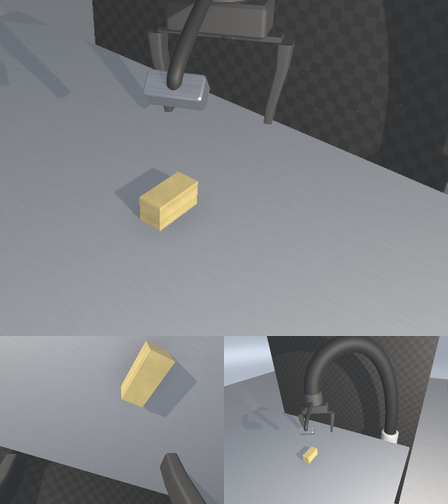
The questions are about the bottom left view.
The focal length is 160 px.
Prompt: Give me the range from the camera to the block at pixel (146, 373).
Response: ~19.2 centimeters

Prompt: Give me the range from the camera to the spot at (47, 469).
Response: ~58.7 centimeters

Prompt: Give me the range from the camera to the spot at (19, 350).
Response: ~21.0 centimeters

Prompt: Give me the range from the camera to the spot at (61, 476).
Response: ~59.6 centimeters

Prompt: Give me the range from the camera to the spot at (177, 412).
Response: ~27.5 centimeters

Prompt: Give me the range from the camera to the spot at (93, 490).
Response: ~61.7 centimeters

